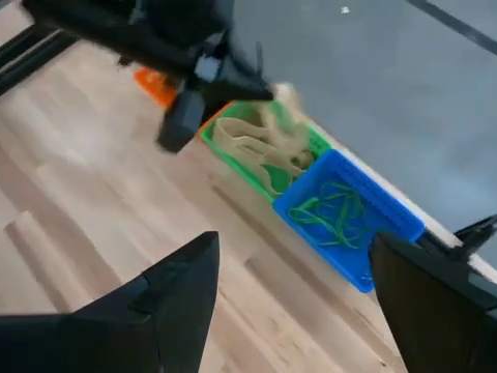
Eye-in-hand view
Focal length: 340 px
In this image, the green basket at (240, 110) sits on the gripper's left.
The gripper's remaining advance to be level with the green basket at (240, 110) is 40.7cm.
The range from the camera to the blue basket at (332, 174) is 48.0cm.
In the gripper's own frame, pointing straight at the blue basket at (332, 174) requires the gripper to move down.
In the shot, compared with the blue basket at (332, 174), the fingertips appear lower.
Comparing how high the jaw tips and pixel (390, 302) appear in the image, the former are higher.
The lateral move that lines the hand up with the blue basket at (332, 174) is 8.3cm to the right.
